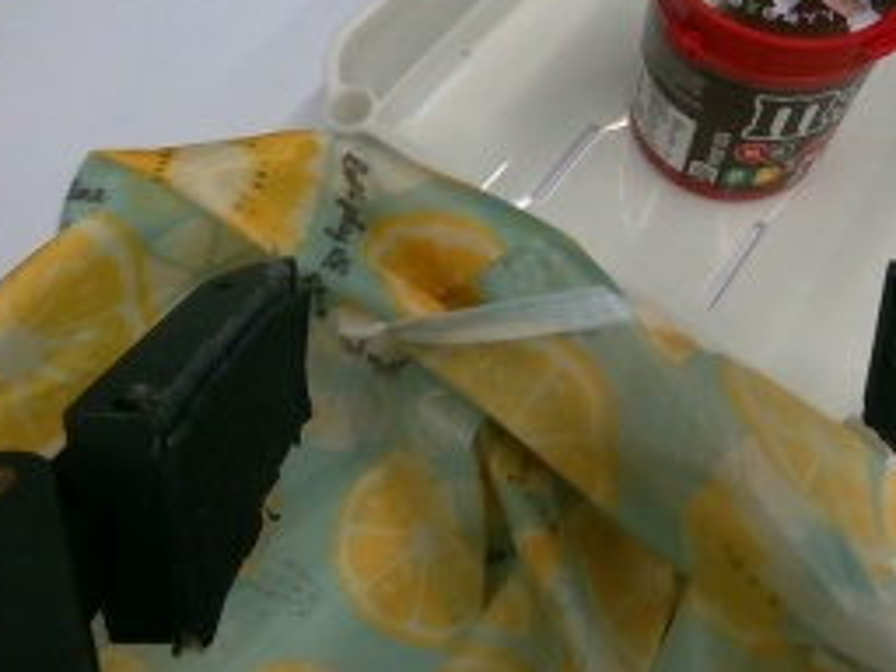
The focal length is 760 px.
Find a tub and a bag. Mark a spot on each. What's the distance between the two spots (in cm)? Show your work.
Tub: pixel (768, 29), depth ≈ 18.0 cm
Bag: pixel (481, 481), depth ≈ 18.2 cm
Gap in the image plane ≈ 12.8 cm
Depth gap = 18.2 − 18.0 = 0.2 cm
Distance = √(gap in the image plane² + depth gap²) = √(12.8² + 0.2²) = 12.8 cm
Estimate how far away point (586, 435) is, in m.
0.145
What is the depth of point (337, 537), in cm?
20.4
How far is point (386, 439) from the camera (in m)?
0.208
